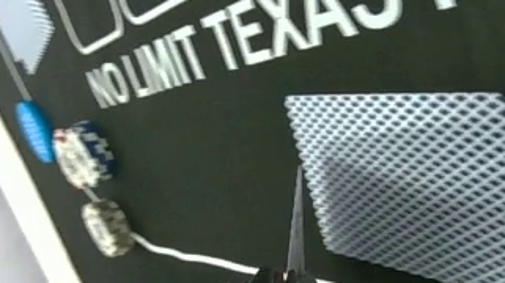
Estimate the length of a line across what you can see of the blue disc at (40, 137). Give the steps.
Actual size: about 4.9 cm
Endpoints: (22, 101), (52, 160)
Size in pixels = sqrt((52 - 22)^2 + (160 - 101)^2) = 66 px
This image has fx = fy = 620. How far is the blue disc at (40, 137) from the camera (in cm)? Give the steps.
Depth = focal length * actual size / size in pixels = 620 * 4.9 / 66 = 46.0 cm
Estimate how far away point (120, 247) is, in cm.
41.8
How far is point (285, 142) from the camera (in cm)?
23.1
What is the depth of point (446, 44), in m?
0.157
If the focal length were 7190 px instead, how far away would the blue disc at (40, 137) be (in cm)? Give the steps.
Depth = focal length * actual size / size in pixels = 7190 * 4.9 / 66 = 533.8 cm
